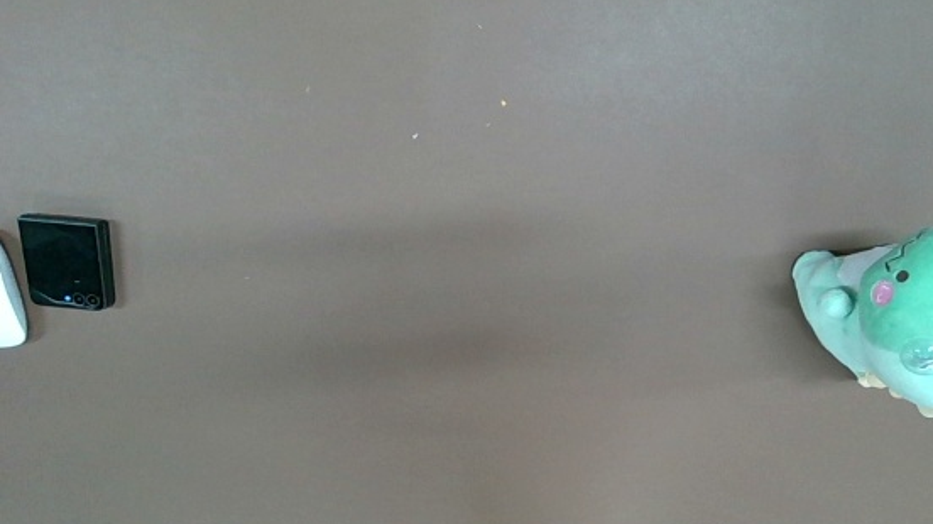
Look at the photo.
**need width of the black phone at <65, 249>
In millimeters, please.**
79 millimetres

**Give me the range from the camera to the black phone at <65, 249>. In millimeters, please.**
586 millimetres

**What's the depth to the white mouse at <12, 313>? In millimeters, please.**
603 millimetres

